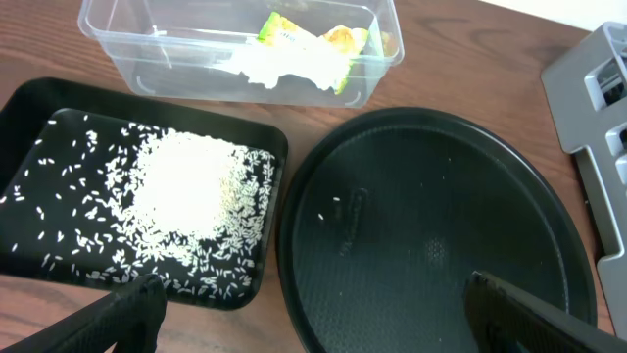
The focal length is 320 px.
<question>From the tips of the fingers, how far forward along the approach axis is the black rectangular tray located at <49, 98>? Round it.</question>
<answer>11 inches forward.</answer>
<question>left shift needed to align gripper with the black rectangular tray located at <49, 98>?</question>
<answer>Yes</answer>
